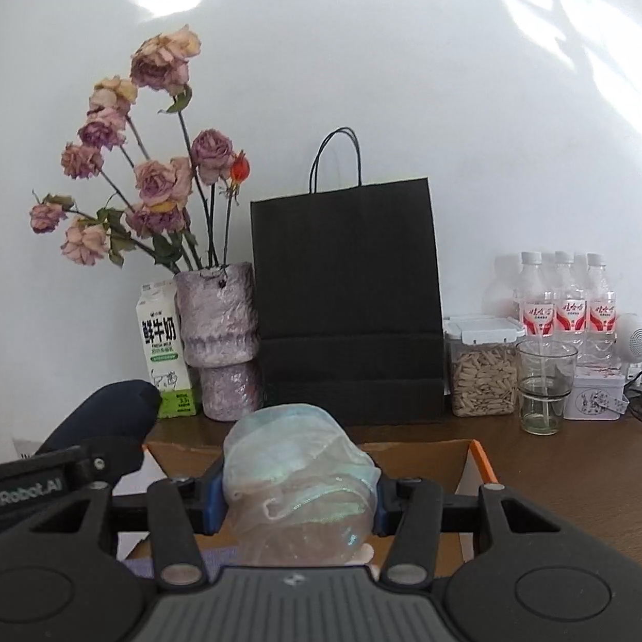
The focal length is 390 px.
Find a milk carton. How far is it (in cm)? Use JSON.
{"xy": [159, 318], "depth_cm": 60.0}
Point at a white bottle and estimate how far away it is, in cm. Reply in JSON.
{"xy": [533, 297], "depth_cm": 47.2}
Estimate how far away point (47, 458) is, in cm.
10.8
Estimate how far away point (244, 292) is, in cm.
55.5
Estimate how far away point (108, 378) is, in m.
0.791
